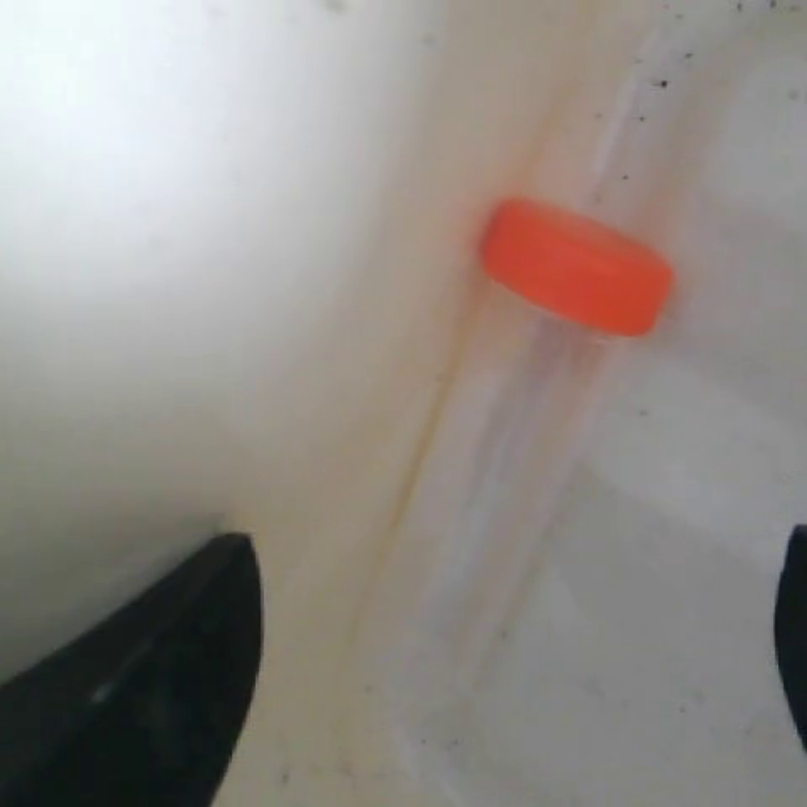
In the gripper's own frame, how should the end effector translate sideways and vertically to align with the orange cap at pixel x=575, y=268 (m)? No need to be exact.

right 0.01m, then up 0.04m

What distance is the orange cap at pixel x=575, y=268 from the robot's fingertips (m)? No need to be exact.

0.05m

